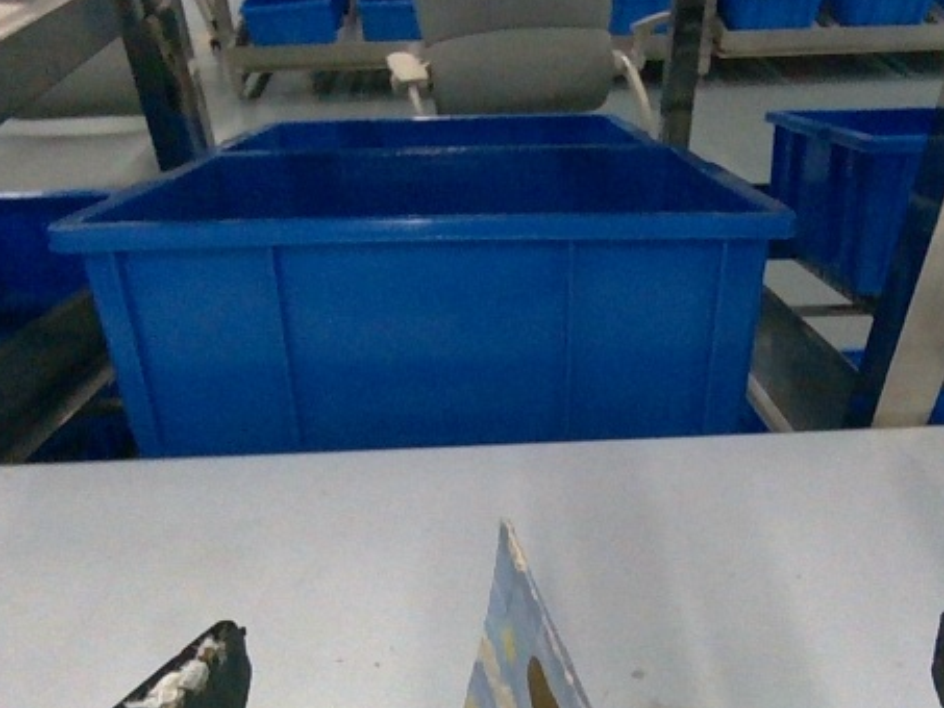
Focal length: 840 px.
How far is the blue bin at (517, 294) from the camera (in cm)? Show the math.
True size ≈ 42.6 cm
Edge pixels: (98, 307), (759, 287)
Size in the image = √((759 − 98)² + (307 − 287)²) = 661 px
Depth = focal length × true size ÷ size in the image = 840 × 42.6 ÷ 661 = 54.1 cm
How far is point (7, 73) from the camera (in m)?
0.731
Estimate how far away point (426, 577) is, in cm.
43.9
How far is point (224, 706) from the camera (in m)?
0.091
